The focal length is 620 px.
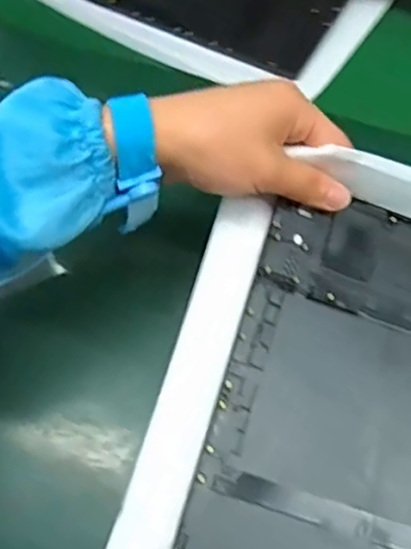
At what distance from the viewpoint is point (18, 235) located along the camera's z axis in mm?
277

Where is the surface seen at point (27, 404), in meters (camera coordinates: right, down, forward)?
(-0.113, 0.082, 0.395)

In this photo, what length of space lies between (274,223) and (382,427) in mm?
125

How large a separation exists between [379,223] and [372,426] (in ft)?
0.383

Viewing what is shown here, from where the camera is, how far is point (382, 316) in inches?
13.67

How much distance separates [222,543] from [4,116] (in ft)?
0.743

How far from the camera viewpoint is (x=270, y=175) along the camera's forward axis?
1.062 feet

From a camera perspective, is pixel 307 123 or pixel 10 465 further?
pixel 10 465

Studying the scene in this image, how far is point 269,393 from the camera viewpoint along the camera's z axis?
0.326m

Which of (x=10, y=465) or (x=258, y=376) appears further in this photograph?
(x=10, y=465)

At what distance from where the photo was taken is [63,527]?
0.351 metres

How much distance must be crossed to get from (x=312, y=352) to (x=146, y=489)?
0.365 ft

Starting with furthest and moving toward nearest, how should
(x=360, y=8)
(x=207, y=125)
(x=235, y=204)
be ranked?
(x=360, y=8)
(x=235, y=204)
(x=207, y=125)

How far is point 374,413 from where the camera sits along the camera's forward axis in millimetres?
331

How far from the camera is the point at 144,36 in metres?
0.496

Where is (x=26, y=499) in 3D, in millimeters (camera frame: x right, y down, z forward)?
(-102, 128, 357)

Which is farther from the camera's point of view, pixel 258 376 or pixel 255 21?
pixel 255 21

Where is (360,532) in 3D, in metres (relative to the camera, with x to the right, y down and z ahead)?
(0.078, 0.129, 0.314)

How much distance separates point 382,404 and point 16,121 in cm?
23.5

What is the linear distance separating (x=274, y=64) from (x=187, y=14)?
0.316 ft

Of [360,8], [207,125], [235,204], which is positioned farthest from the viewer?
[360,8]

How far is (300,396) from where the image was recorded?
1.077 ft

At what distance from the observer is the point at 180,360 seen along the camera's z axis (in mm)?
328
